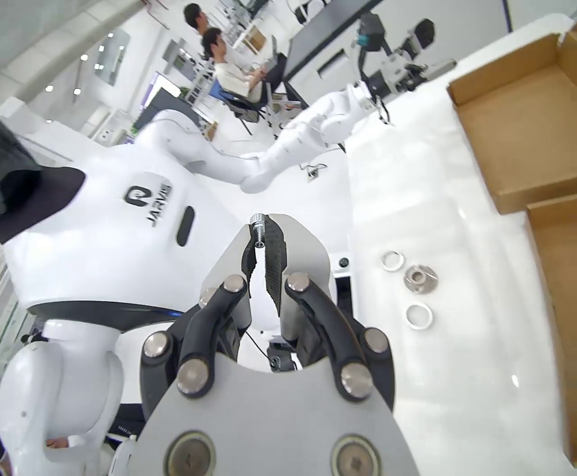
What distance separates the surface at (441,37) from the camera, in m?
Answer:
The camera is 0.65 metres from the surface at (441,37).
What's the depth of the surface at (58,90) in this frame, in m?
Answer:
3.95 metres.
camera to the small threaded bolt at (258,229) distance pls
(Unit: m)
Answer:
Maybe 0.13 metres.
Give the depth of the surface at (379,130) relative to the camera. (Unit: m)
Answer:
The camera is 0.64 metres from the surface at (379,130).
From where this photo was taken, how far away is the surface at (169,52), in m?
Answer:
Close to 4.30 metres.
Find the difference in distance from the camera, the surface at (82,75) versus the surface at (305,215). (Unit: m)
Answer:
About 2.35 metres.
